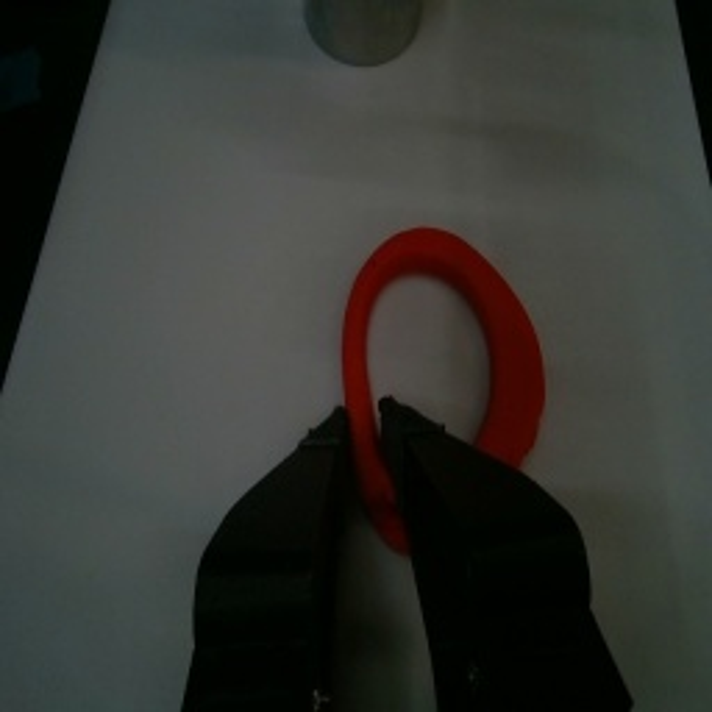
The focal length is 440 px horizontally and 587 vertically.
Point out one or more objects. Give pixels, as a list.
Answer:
- flat red dough ring [521, 362]

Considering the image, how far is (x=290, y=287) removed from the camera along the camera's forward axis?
15.8cm

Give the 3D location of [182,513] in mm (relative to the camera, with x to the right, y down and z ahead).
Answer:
(-55, 37, 137)

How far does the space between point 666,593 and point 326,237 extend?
0.142m

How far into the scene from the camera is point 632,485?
14.1 cm

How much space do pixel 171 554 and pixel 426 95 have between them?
16.1 centimetres

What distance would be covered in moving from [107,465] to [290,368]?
6.4 centimetres

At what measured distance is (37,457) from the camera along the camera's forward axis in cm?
14.0

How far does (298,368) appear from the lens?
0.150 metres

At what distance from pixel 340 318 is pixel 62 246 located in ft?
0.351

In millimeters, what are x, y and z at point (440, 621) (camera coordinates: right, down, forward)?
(20, 48, 104)

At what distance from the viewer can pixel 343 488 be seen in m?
0.130

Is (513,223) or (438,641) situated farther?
(513,223)

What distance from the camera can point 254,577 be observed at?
0.071 m

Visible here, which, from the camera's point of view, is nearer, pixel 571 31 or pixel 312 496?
pixel 312 496

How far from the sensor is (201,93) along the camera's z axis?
0.181 metres

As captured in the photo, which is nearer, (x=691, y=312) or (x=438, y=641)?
(x=438, y=641)

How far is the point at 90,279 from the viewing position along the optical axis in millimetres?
158
